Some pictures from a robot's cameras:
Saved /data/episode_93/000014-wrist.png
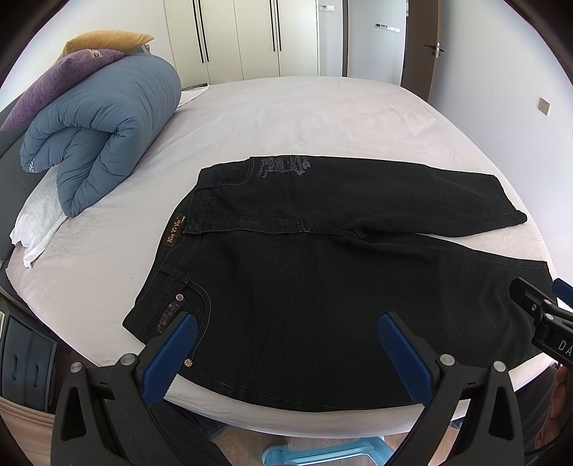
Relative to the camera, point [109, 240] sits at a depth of 357 mm.
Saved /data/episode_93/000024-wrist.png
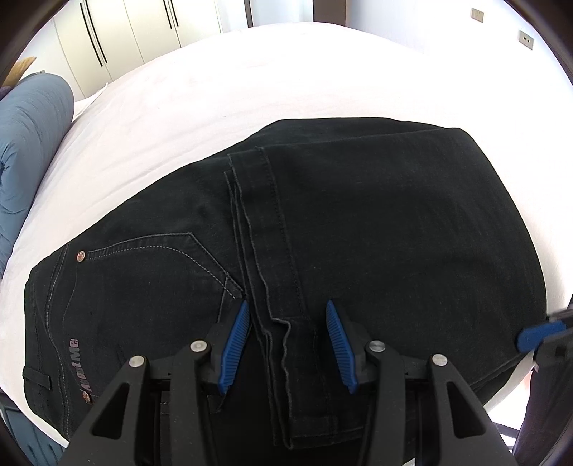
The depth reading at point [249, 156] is 156 mm.
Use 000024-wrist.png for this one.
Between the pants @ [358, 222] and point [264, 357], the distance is 98 mm.
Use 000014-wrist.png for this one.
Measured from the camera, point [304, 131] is 548 mm away.
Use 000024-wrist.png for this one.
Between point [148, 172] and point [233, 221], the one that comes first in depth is point [233, 221].
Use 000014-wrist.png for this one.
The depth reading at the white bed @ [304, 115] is 623 mm.
